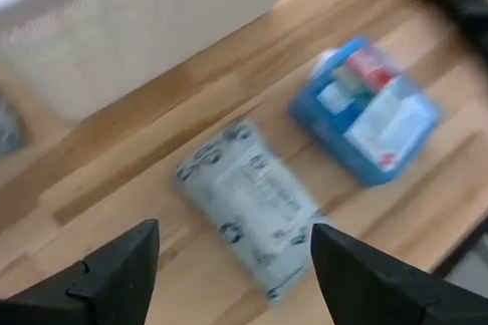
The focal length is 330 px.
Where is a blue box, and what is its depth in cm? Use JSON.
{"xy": [366, 113], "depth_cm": 39.6}
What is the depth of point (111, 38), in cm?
26.0
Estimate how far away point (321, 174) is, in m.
0.417
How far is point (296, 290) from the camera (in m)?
0.383
